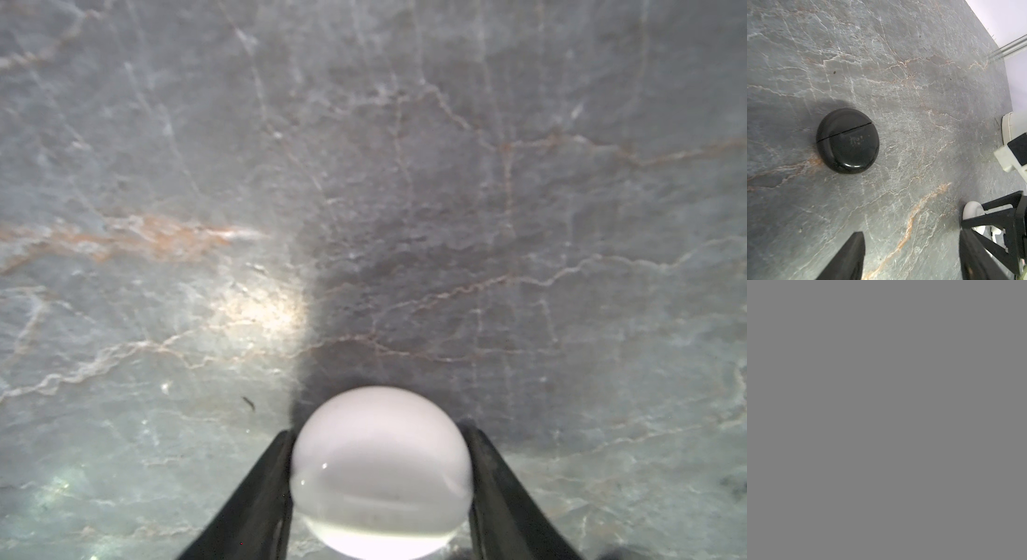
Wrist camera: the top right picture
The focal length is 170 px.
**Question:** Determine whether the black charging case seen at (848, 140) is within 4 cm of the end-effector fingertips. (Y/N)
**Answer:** N

